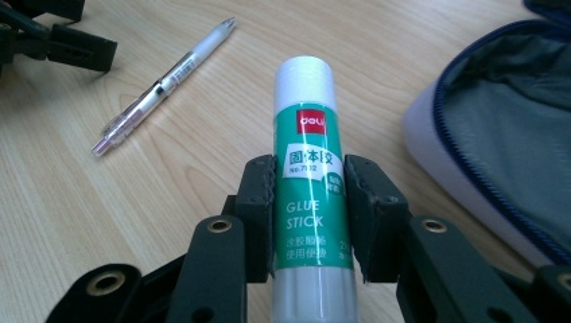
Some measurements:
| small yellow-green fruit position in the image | no small yellow-green fruit in view |
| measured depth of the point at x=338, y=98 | 18.6 centimeters |
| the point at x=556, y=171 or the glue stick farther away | the point at x=556, y=171 |
